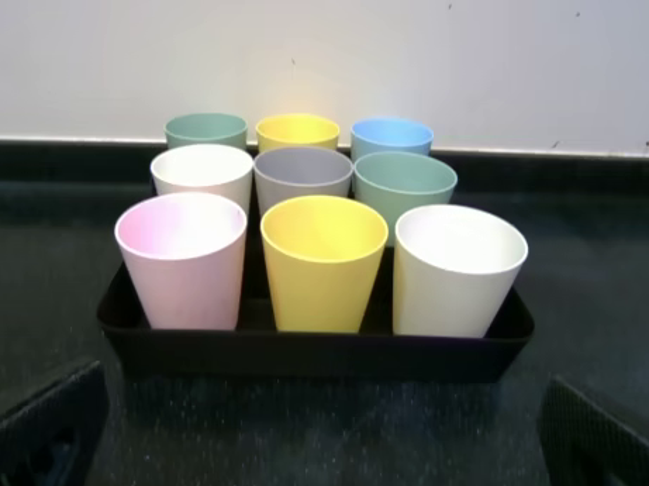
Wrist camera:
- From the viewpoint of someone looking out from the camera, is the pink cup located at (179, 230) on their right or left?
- Left
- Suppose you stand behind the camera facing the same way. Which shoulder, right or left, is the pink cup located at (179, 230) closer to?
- Left
